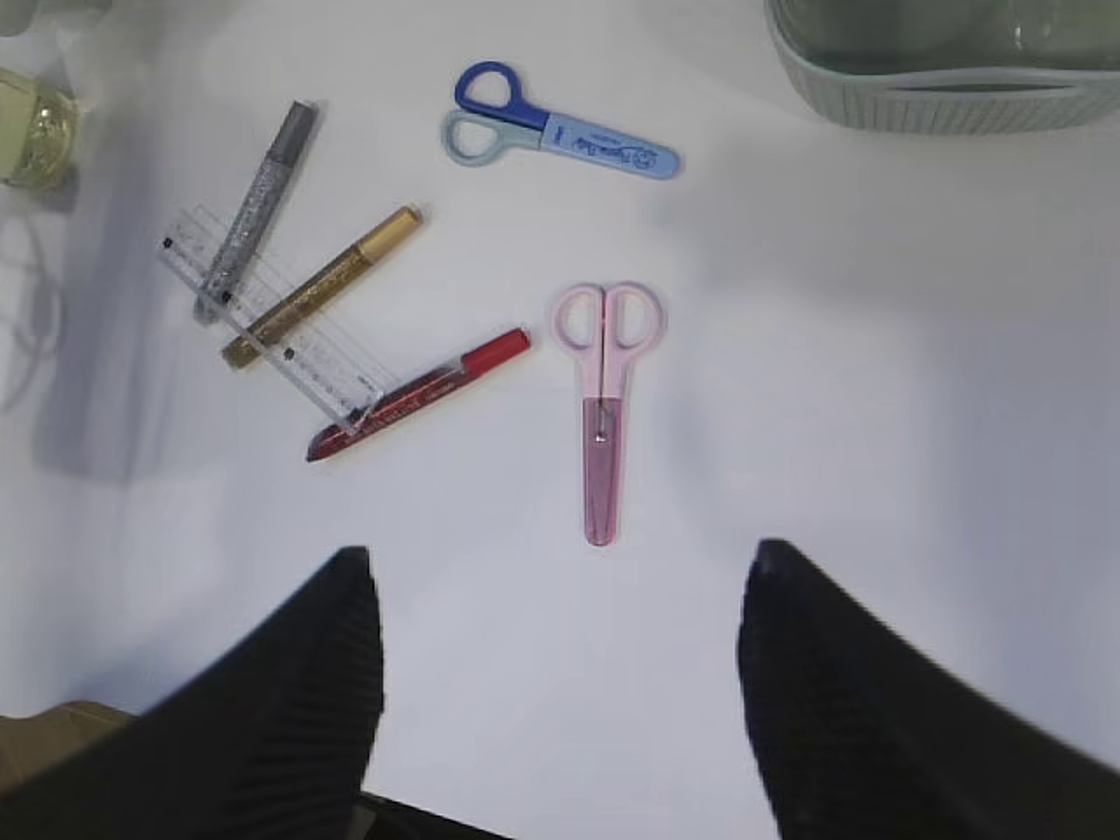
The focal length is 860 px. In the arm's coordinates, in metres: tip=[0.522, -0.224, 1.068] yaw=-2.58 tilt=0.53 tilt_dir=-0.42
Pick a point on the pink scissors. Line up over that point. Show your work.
Pink scissors: at (604, 357)
Where the gripper would land: (736, 448)
Offset right in the picture: about -0.061 m
Offset up in the picture: about 0.042 m
Picture right, in the arm's axes = (cos(yaw), sin(yaw)) = (cos(-2.58), sin(-2.58)) = (-0.846, -0.533)
Picture up, in the arm's axes = (-sin(yaw), cos(yaw)) = (0.533, -0.846)
Move = offset right * picture right + offset up * picture up = -0.061 * (-0.846, -0.533) + 0.042 * (0.533, -0.846) = (0.074, -0.003) m
Goal = tip + move = (0.522, -0.224) + (0.074, -0.003) = (0.596, -0.227) m
Length of the move = sqrt(0.074^2 + (-0.003)^2) = 0.074 m
Lined up before the move (within 0.02 m)? 0.074 >= 0.02, so no
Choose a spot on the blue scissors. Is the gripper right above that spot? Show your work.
Blue scissors: at (518, 123)
Where the gripper would land: (736, 448)
Offset right in the picture: about -0.107 m
Offset up in the picture: about 0.159 m
Picture right, in the arm's axes = (cos(yaw), sin(yaw)) = (cos(-2.58), sin(-2.58)) = (-0.846, -0.533)
Picture up, in the arm's axes = (-sin(yaw), cos(yaw)) = (0.533, -0.846)
Move = offset right * picture right + offset up * picture up = -0.107 * (-0.846, -0.533) + 0.159 * (0.533, -0.846) = (0.175, -0.077) m
Goal = tip + move = (0.522, -0.224) + (0.175, -0.077) = (0.697, -0.301) m
Length of the move = sqrt(0.175^2 + (-0.077)^2) = 0.191 m
Lined up (within 0.02 m)? 0.191 >= 0.02, so no
